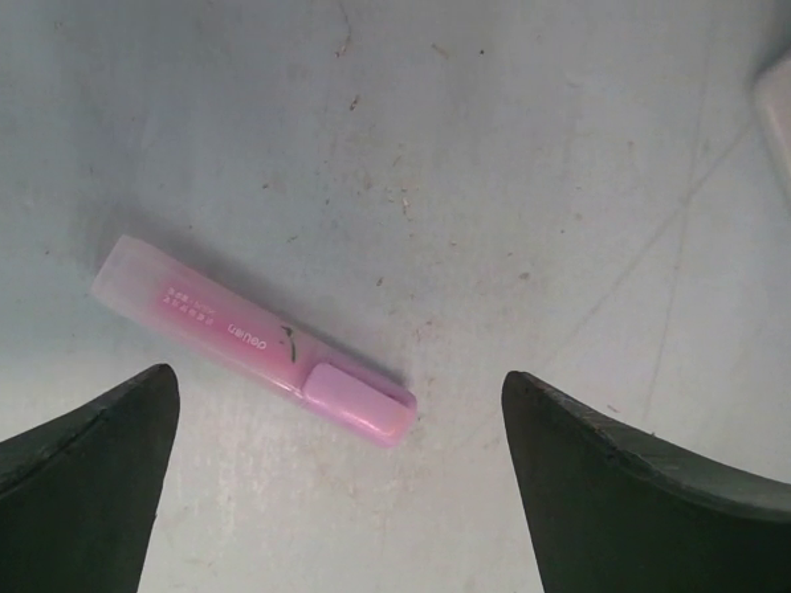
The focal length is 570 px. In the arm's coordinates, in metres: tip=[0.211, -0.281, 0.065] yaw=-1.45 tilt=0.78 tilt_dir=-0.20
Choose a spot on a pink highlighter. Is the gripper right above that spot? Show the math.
Pink highlighter: at (147, 285)
Where the gripper would land: (299, 354)
Error right in the image ~ -0.047 m
Error up in the image ~ 0.025 m
Image right, in the arm's axes = (cos(yaw), sin(yaw)) = (cos(-1.45), sin(-1.45)) = (0.121, -0.993)
Image up, in the arm's axes = (-sin(yaw), cos(yaw)) = (0.993, 0.121)
Move = error right * image right + error up * image up = -0.047 * (0.121, -0.993) + 0.025 * (0.993, 0.121) = (0.019, 0.050) m
Target = tip + move = (0.211, -0.281) + (0.019, 0.050) = (0.230, -0.231) m
Distance to move = sqrt(0.019**2 + 0.050**2) = 0.053 m
Lined up (within 0.02 m)? 0.053 >= 0.02, so no
